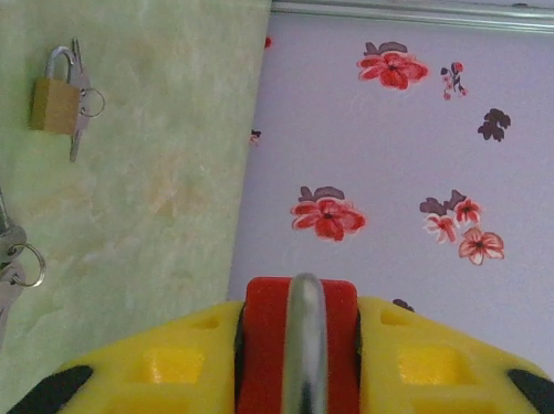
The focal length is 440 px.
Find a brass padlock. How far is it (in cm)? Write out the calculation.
Location: (56, 99)
Edge pixels: (52, 132), (63, 46)
Size in pixels = sqrt((63 - 52)**2 + (132 - 46)**2) = 87 px
Real size ~ 4.2 cm
Distance = focal length * real size / size in pixels = 440 * 4.2 / 87 = 21.2 cm
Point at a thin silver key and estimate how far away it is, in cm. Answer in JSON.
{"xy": [6, 290], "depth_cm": 19.1}
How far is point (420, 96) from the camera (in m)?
0.728
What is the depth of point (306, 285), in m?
0.071
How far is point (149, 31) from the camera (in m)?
0.308
